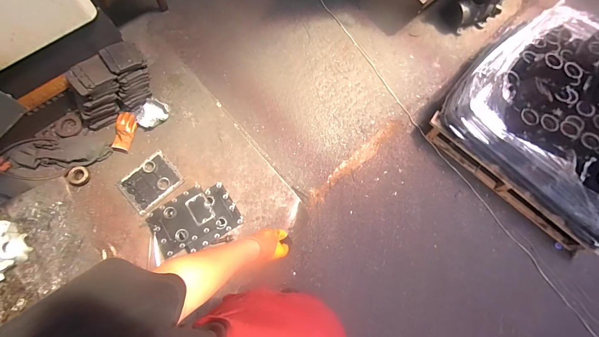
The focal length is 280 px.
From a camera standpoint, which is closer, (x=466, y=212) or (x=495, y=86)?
(x=495, y=86)

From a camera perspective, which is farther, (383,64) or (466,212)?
(383,64)

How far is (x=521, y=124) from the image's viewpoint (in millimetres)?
1405

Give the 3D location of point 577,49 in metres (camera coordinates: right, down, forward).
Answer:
(1.631, -0.698, 1.640)

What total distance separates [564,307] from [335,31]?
2.085 m

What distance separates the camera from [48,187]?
0.919 meters

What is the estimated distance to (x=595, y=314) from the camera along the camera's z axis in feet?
4.981

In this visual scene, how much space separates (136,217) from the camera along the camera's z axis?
4.307 ft

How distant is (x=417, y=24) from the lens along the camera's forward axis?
2.022 meters

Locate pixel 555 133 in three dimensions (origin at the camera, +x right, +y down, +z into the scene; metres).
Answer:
(1.283, -0.174, 1.400)

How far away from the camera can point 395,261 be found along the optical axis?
1.503 m

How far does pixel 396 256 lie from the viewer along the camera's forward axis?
151.2 centimetres

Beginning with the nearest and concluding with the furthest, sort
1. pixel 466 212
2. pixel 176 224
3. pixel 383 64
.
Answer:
pixel 176 224 → pixel 466 212 → pixel 383 64

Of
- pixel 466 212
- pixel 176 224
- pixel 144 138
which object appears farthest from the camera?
pixel 466 212

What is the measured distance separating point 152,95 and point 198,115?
0.771 feet

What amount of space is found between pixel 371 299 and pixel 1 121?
1.528m

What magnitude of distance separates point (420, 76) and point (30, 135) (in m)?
2.218

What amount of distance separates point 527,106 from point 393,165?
2.262 feet

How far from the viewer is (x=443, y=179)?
1.650 meters

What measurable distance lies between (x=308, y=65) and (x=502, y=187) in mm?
1369

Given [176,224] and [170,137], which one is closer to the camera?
[176,224]

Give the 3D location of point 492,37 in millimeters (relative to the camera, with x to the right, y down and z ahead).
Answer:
(1377, -938, 1996)

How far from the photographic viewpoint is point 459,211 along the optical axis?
62.96 inches
